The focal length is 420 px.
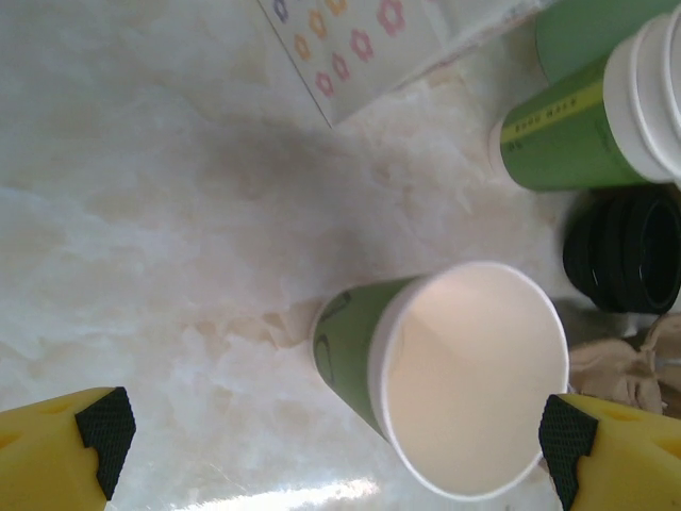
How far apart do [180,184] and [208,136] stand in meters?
0.03

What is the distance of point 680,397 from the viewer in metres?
0.35

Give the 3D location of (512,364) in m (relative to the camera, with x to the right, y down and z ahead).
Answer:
(0.080, 0.047, 0.187)

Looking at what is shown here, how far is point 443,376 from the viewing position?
216 millimetres

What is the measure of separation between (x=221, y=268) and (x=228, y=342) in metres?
0.04

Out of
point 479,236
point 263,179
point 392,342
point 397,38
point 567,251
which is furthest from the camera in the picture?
point 567,251

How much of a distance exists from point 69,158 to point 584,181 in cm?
28.6

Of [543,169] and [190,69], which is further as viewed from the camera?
[543,169]

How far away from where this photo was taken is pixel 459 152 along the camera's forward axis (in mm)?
294

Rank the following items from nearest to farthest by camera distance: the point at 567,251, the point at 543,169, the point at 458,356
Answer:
the point at 458,356 < the point at 543,169 < the point at 567,251

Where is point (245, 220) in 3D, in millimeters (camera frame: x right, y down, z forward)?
(-49, -21, 232)

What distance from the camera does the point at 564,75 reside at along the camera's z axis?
332mm

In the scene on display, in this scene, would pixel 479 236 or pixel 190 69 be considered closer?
pixel 190 69

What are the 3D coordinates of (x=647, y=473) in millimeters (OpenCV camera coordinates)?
(49, 33, 64)

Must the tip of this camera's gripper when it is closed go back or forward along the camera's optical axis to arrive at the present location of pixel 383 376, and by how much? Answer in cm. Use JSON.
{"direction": "forward", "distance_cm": 4.5}

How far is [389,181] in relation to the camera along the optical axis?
0.27 meters

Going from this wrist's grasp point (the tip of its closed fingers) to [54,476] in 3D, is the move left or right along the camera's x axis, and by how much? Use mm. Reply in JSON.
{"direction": "left", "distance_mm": 48}

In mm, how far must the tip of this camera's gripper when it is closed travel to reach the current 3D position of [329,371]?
116

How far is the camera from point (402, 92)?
278mm

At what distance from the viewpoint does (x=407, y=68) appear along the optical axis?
179 mm

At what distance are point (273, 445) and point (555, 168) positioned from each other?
0.24 metres

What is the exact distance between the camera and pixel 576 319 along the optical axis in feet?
1.09

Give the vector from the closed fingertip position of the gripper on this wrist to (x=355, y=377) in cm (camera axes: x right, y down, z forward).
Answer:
(0.8, 1.2, 7.0)

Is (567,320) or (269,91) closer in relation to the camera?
(269,91)

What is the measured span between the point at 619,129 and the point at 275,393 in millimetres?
227

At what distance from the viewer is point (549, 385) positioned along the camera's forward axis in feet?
0.57

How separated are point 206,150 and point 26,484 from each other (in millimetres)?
188
